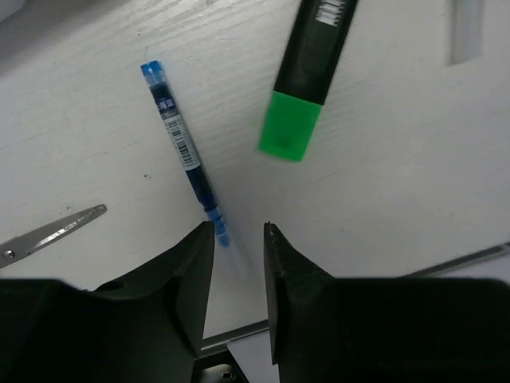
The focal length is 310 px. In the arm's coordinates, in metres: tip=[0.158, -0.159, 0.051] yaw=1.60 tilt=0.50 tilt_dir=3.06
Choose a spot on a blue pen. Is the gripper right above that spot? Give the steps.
Blue pen: pixel (153, 72)
Spot straight below the gripper: (236, 194)
Gap right in the picture: about -0.040 m
Gap up in the picture: about 0.069 m
Picture right, in the arm's axes = (cos(yaw), sin(yaw)) = (cos(1.60), sin(1.60)) = (-0.029, 1.000)
Picture up, in the arm's axes = (-sin(yaw), cos(yaw)) = (-1.000, -0.029)
Move = gap right * picture right + gap up * picture up = -0.040 * (-0.029, 1.000) + 0.069 * (-1.000, -0.029) = (-0.068, -0.042) m
New position = tip + move = (0.158, -0.159) + (-0.068, -0.042) = (0.090, -0.201) m
Distance to move = sqrt((-0.068)^2 + (-0.042)^2) = 0.080 m
Lined up (within 0.02 m)? 0.080 >= 0.02, so no
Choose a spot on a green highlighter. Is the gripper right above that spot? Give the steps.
Green highlighter: pixel (323, 20)
Spot straight below the gripper: (236, 194)
Gap right in the picture: about 0.042 m
Gap up in the picture: about 0.092 m
Picture right, in the arm's axes = (cos(yaw), sin(yaw)) = (cos(1.60), sin(1.60)) = (-0.029, 1.000)
Picture up, in the arm's axes = (-sin(yaw), cos(yaw)) = (-1.000, -0.029)
Move = gap right * picture right + gap up * picture up = 0.042 * (-0.029, 1.000) + 0.092 * (-1.000, -0.029) = (-0.093, 0.039) m
New position = tip + move = (0.158, -0.159) + (-0.093, 0.039) = (0.065, -0.120) m
Distance to move = sqrt((-0.093)^2 + 0.039^2) = 0.101 m
Lined up (within 0.02 m)? 0.101 >= 0.02, so no
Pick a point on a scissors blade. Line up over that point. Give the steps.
Scissors blade: pixel (21, 246)
Spot straight below the gripper: (236, 194)
Gap right in the picture: about -0.138 m
Gap up in the picture: about -0.034 m
Picture right, in the arm's axes = (cos(yaw), sin(yaw)) = (cos(1.60), sin(1.60)) = (-0.029, 1.000)
Picture up, in the arm's axes = (-sin(yaw), cos(yaw)) = (-1.000, -0.029)
Move = gap right * picture right + gap up * picture up = -0.138 * (-0.029, 1.000) + (-0.034) * (-1.000, -0.029) = (0.038, -0.137) m
New position = tip + move = (0.158, -0.159) + (0.038, -0.137) = (0.196, -0.296) m
Distance to move = sqrt(0.038^2 + (-0.137)^2) = 0.142 m
Lined up before the move (within 0.02 m)? 0.142 >= 0.02, so no
